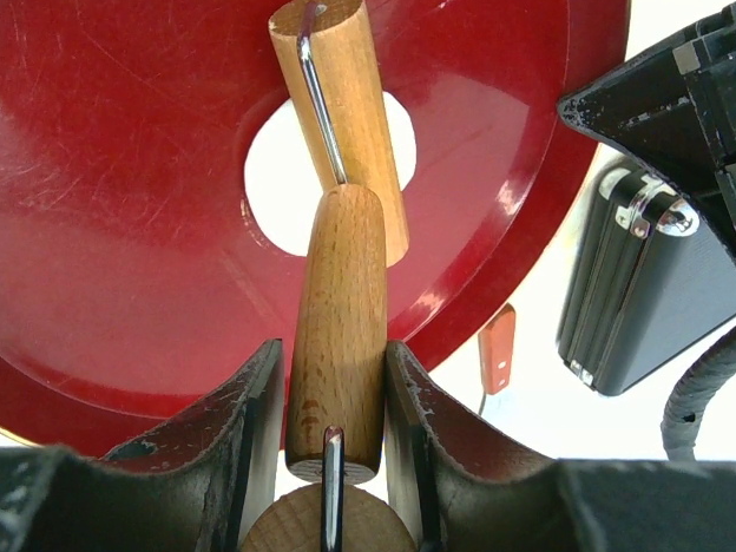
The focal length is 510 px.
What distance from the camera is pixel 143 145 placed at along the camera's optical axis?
6.86 inches

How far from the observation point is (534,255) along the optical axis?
30.7cm

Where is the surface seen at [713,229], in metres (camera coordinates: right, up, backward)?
(0.142, 0.019, -0.215)

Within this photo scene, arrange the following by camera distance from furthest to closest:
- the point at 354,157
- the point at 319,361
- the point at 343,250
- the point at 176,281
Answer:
the point at 176,281 → the point at 354,157 → the point at 343,250 → the point at 319,361

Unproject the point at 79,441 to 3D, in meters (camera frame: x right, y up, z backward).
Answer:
(-0.126, -0.072, -0.214)

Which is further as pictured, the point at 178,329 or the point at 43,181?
the point at 178,329

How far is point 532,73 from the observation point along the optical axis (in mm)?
250

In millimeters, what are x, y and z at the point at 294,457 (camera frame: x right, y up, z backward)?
(-10, -25, -69)

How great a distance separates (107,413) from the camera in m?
0.234

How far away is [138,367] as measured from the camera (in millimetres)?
232

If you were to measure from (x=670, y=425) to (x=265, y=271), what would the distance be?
6.64 inches

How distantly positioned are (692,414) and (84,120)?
0.208m

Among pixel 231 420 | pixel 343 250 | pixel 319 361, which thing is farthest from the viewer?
pixel 343 250

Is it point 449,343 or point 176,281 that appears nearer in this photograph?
point 176,281

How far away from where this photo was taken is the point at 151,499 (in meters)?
0.031

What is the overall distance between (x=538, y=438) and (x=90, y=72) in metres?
0.609

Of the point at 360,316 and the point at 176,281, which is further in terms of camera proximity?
the point at 176,281

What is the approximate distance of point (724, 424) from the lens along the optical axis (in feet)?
1.843

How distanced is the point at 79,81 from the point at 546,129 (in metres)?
0.227

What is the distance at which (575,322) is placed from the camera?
42.5 centimetres

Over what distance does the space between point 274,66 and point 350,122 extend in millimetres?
41

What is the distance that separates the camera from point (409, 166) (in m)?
0.244

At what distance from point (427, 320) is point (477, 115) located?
5.22 inches
